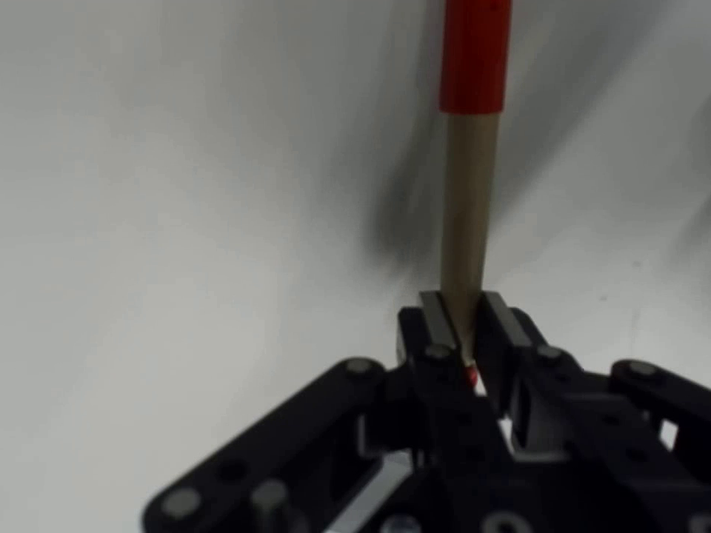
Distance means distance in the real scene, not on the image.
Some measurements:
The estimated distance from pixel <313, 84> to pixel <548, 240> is 9.4 centimetres.
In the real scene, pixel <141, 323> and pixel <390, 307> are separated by 8.9 centimetres, point to point.
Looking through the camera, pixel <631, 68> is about 15.8 centimetres away.
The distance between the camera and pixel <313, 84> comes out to 15.6 centimetres.
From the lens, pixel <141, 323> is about 19.4 centimetres away.
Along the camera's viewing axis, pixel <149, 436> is 22.3 centimetres out.
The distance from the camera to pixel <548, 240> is 18.6 centimetres.
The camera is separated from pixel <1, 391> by 20.7 centimetres.
